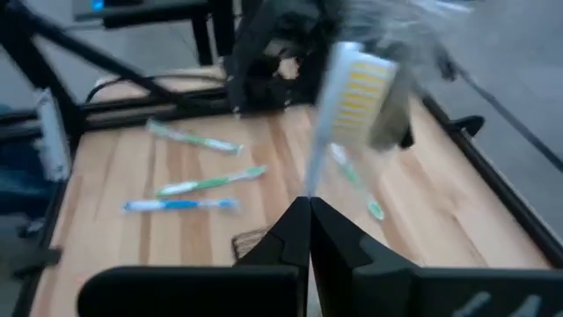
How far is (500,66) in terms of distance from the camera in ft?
7.581

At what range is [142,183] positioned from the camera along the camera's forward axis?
1.611ft

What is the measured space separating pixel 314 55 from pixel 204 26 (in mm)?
791

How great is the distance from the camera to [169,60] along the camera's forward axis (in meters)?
1.843

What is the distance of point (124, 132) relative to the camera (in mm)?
563

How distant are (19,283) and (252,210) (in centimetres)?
33.0

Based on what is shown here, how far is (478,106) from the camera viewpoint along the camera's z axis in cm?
197.8

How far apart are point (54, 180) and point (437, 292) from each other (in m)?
0.616

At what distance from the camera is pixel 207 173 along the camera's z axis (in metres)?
0.508

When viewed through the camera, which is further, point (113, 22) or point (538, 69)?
point (538, 69)

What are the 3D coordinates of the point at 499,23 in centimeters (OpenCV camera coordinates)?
(213.8, -133.9, 278.3)

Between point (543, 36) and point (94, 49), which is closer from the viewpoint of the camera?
point (94, 49)

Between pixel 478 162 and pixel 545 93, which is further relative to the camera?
pixel 545 93

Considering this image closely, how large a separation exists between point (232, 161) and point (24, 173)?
3.002ft

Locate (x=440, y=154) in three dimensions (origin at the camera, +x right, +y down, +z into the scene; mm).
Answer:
(308, -10, 553)

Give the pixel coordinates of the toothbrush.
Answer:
(351, 98)

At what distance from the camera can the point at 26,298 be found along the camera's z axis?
1.226ft

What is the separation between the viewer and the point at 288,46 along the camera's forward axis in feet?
0.630
